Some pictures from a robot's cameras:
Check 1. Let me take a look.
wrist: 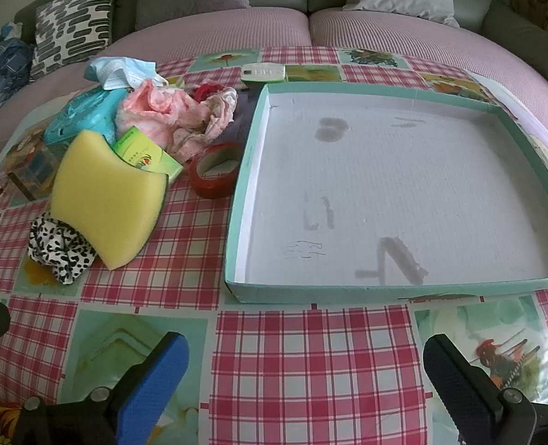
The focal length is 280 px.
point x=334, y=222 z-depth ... 202 millimeters
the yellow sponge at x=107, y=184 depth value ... 173 millimeters
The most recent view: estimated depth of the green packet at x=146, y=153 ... 219 millimeters
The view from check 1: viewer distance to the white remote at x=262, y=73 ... 275 millimeters
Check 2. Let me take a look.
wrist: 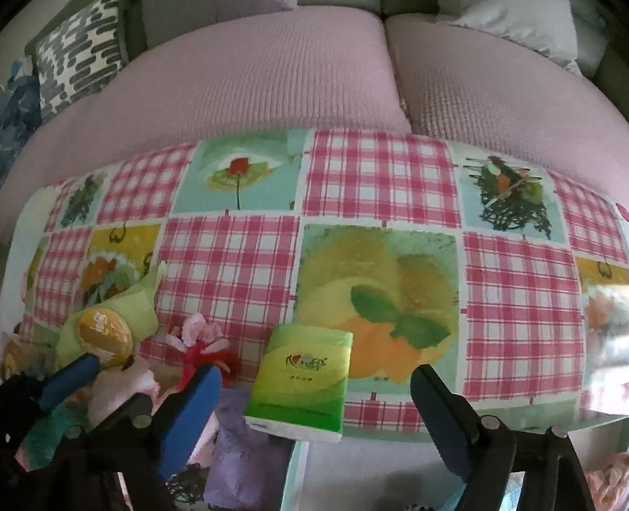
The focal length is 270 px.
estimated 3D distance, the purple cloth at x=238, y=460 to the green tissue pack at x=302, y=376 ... 81 millimeters
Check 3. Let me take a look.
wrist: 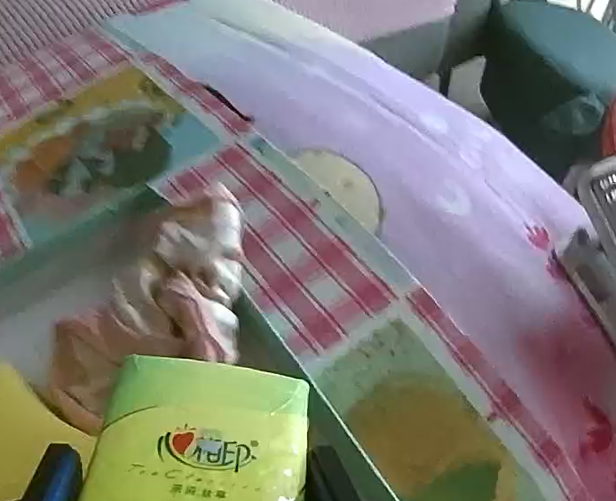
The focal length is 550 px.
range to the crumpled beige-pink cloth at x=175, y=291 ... 179 millimeters
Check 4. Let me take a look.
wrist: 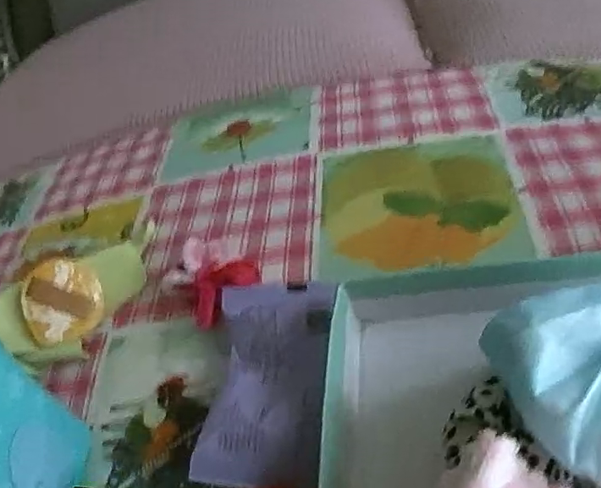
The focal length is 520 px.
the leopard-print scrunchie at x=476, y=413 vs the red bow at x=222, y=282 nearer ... The leopard-print scrunchie
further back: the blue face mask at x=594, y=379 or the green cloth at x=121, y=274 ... The green cloth
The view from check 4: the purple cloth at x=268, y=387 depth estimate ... 217 millimeters
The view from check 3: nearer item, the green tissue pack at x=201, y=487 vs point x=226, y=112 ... The green tissue pack at x=201, y=487
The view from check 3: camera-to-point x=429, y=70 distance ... 808 millimeters
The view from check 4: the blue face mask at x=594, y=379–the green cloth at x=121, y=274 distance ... 256 millimeters
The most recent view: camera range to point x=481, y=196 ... 283 millimeters
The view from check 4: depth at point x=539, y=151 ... 296 millimeters
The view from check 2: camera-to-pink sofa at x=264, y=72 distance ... 309 millimeters
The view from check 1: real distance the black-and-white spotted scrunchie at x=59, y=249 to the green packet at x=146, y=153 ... 110 millimeters
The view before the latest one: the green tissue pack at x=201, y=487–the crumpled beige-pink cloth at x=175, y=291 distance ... 92 millimeters
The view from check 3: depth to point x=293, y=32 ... 375 millimeters
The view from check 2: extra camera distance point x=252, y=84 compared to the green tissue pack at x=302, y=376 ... 178 millimeters
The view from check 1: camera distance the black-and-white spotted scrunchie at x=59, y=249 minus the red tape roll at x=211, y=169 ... -65 millimeters
